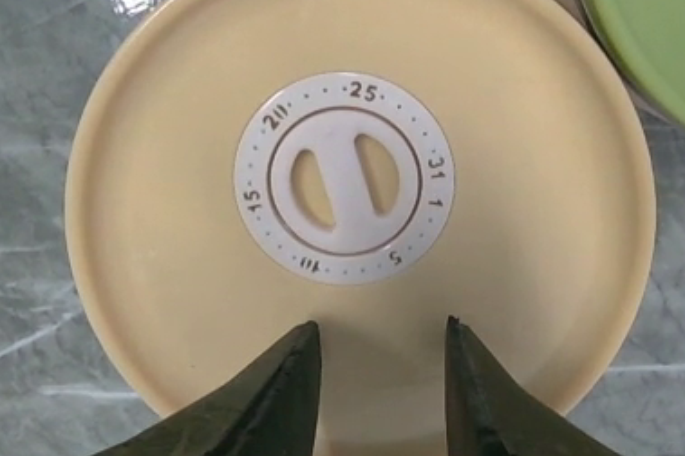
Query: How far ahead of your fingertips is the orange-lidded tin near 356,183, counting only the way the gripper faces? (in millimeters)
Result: 16
